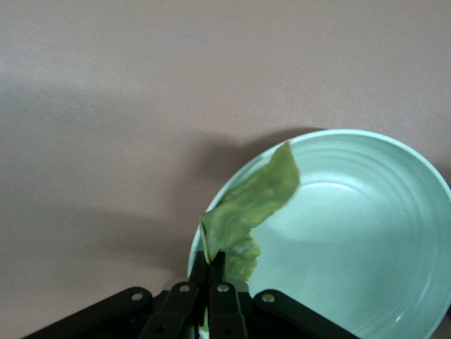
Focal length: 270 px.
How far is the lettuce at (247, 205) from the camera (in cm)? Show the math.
Physical size ~ 7.1 cm
Endpoints: (223, 252), (280, 145)
Size in the image = sqrt((280 - 223)**2 + (252 - 145)**2) = 121 px
Distance from the camera = focal length * physical size / size in the image = 270 * 7.1 / 121 = 15.8 cm
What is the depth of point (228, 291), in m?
0.12
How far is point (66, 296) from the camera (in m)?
0.19
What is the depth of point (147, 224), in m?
0.19
